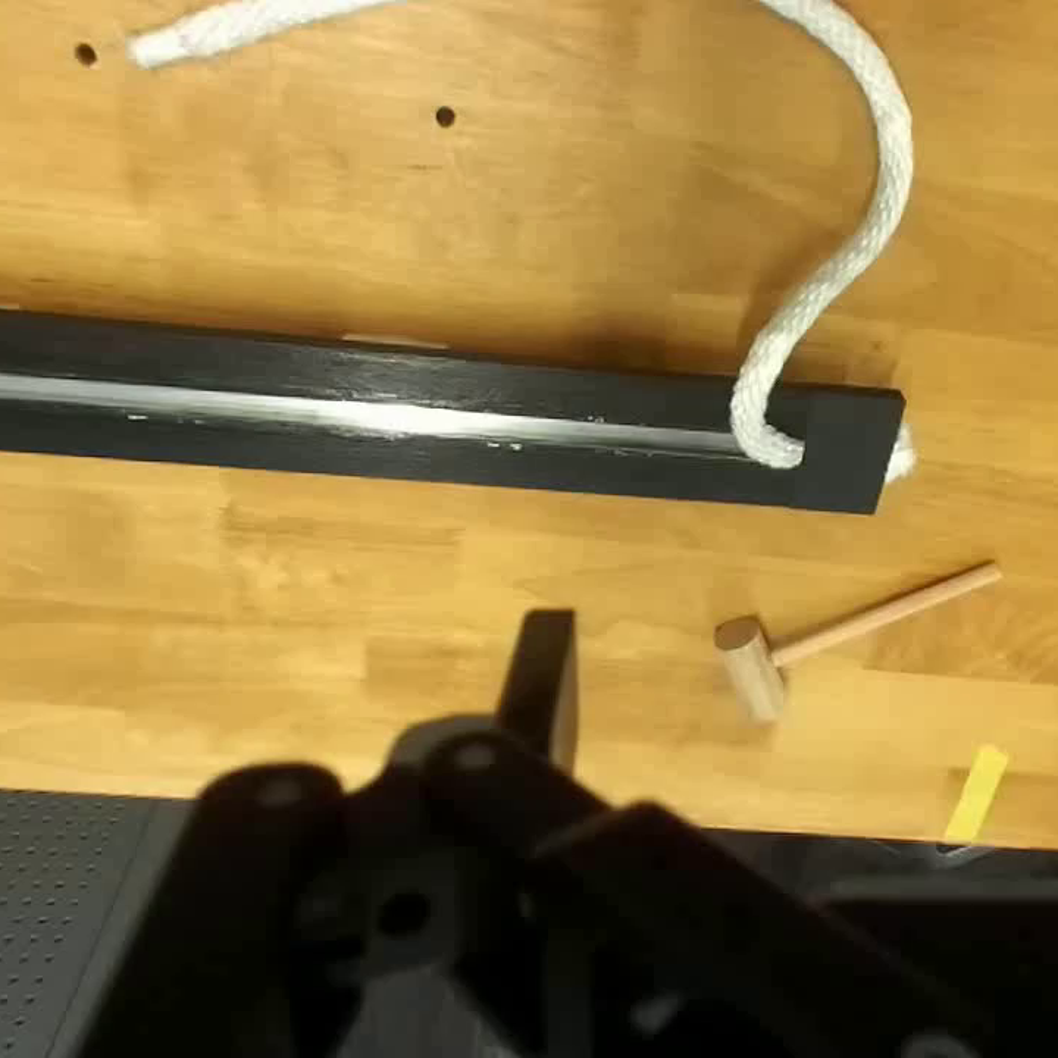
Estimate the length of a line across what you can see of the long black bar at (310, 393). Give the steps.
True size: about 6.6 cm
Edges: (304, 471), (314, 342)
Size in the image = sqrt((314 - 304)^2 + (471 - 342)^2) = 129 px
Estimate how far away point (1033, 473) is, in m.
0.647
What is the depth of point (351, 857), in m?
0.108
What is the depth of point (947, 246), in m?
0.571
